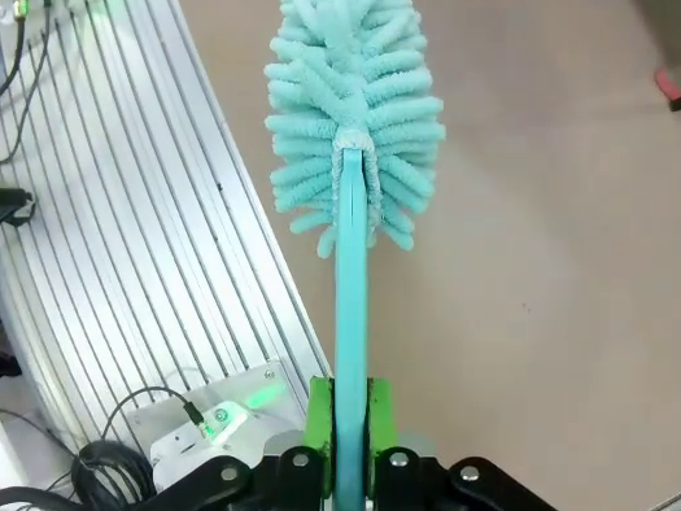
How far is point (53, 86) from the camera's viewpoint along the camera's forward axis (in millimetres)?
560

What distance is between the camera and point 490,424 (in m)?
0.397

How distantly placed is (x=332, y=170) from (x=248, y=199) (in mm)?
416

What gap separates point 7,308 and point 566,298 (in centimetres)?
74.9

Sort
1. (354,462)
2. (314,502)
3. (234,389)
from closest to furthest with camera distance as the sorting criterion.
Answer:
(314,502)
(354,462)
(234,389)

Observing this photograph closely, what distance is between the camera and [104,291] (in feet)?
1.884

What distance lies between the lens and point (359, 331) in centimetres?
13.1

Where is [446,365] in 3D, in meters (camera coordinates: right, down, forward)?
(0.094, 0.096, 0.397)

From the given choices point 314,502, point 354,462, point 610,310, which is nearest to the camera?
point 314,502

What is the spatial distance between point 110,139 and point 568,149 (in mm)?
540

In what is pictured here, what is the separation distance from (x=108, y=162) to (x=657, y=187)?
63.4 cm

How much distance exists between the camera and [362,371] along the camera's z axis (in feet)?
0.418

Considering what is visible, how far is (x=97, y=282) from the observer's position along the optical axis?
574mm

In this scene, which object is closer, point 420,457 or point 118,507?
point 420,457

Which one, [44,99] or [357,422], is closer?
[357,422]

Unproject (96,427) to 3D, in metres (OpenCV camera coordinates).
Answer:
(-0.360, 0.255, 0.598)

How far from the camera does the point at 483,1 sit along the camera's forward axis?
1.204 ft

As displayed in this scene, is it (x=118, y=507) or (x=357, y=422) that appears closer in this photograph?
(x=357, y=422)

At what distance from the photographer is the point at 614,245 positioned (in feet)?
1.223

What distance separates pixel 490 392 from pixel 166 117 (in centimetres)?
48.7

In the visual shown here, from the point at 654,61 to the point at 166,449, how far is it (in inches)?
28.26

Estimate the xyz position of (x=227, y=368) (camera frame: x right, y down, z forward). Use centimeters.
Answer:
(-14.0, 14.1, 56.0)

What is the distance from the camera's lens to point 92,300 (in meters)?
0.578
